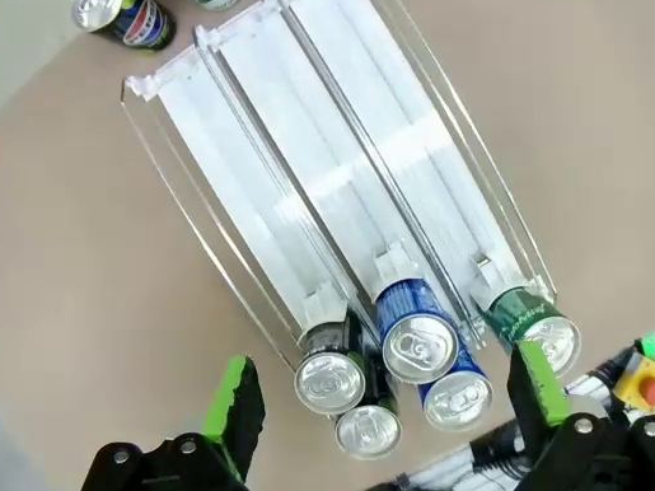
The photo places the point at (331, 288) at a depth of forty-three centimetres.
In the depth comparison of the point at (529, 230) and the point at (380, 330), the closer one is the point at (380, 330).
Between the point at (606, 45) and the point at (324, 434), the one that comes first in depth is the point at (606, 45).
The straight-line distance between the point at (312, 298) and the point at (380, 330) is nine centimetres.
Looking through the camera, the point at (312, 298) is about forty-one centimetres away.
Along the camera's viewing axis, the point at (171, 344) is forty-seven centimetres out.
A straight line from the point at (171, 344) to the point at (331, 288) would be nineteen centimetres long.
